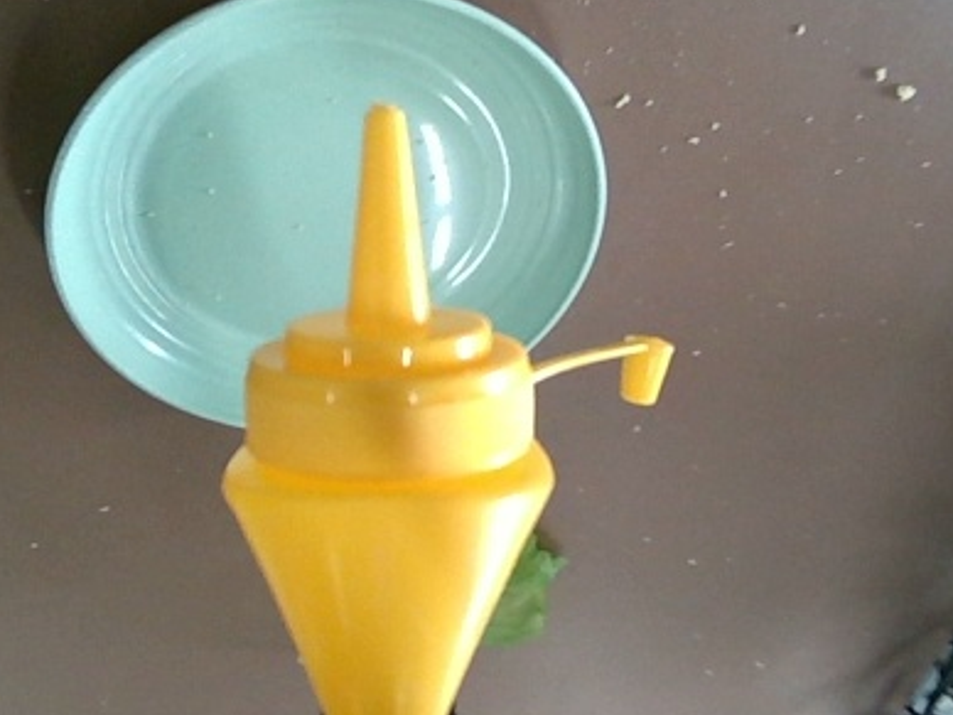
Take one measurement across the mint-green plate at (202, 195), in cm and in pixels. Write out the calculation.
Actual size ~ 18.9 cm
Edge pixels: (50, 261), (588, 115)
Size in the image = sqrt((588 - 50)**2 + (261 - 115)**2) = 557 px
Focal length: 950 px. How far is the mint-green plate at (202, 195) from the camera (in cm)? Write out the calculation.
Depth = focal length * actual size / size in the image = 950 * 18.9 / 557 = 32.2 cm
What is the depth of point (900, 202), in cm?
42.9
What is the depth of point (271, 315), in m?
0.386
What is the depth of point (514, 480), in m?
0.118
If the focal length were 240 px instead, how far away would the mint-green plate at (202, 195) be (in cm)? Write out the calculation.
Depth = focal length * actual size / size in the image = 240 * 18.9 / 557 = 8.1 cm
